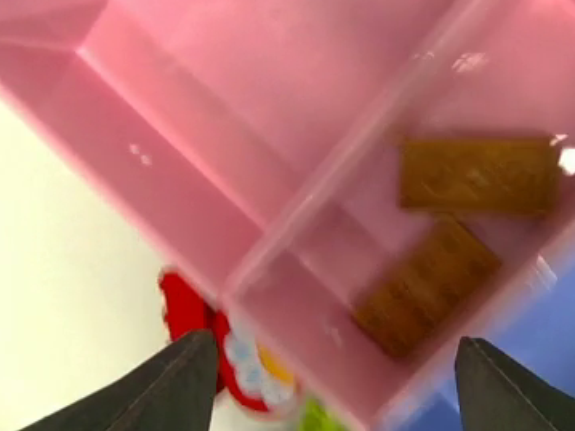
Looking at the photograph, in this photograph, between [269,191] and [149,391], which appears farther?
[269,191]

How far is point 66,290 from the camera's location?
0.35 m

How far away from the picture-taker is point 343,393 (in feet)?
0.75

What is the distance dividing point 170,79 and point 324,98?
76 millimetres

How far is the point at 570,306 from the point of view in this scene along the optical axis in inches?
10.15

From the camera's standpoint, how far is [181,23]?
0.30 meters

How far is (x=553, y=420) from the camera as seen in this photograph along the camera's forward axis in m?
0.09

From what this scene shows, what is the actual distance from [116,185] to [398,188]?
0.385 feet

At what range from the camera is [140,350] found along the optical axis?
33.5 cm

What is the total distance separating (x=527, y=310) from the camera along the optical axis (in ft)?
0.87

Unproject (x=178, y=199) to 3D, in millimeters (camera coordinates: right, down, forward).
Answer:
(-45, -6, 270)

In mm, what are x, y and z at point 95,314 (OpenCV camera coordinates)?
(-102, 53, 342)

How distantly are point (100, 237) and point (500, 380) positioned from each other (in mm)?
265

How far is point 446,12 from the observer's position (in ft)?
0.86

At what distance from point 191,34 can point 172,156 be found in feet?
0.19

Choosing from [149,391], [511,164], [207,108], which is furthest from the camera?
[207,108]

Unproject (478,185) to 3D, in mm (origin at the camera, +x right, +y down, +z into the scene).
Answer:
(79, -12, 256)

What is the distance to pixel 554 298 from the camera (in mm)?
260

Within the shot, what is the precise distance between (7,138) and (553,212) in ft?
0.90

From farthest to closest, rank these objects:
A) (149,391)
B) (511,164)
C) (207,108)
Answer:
(207,108) > (511,164) > (149,391)

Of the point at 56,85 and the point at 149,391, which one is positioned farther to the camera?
the point at 56,85

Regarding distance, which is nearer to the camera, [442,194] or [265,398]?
[442,194]

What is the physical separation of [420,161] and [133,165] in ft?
0.39
